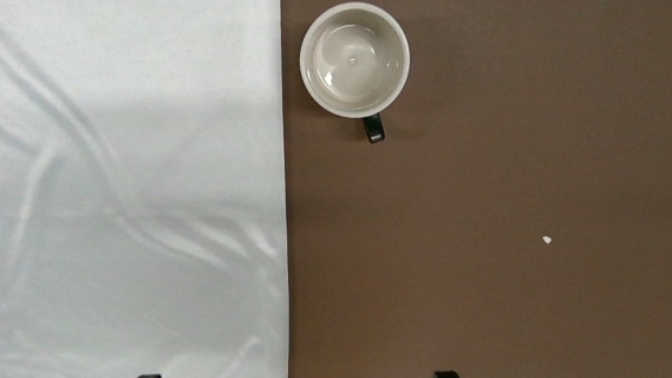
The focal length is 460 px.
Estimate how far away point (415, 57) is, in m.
0.469
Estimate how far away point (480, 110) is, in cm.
48.2
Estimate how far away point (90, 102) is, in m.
0.491
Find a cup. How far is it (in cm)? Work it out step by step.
Location: (354, 46)
Endpoints: (334, 114), (375, 6)
Apparent size = √((375 − 334)² + (114 − 6)²) = 116 px
True size ≈ 10.6 cm
Distance from the camera = focal length × true size ÷ apparent size = 460 × 10.6 ÷ 116 = 42.0 cm
